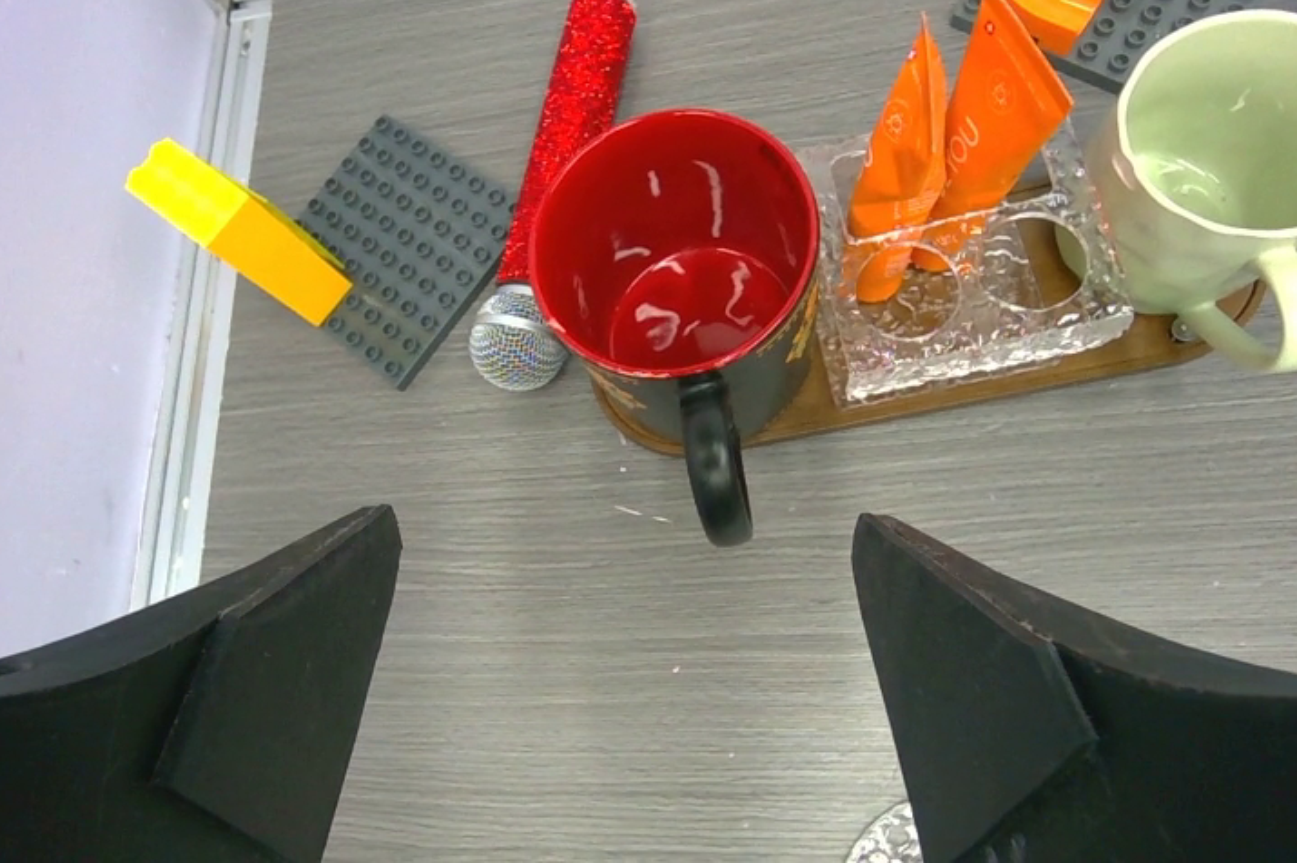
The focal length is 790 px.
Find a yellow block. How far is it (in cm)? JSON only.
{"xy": [240, 229], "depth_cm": 36.9}
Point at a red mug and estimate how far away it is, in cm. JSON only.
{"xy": [675, 247], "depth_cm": 37.1}
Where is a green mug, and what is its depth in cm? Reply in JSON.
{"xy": [1228, 147], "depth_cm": 32.6}
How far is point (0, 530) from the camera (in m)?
0.416
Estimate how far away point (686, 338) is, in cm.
38.2
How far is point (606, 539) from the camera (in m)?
0.396
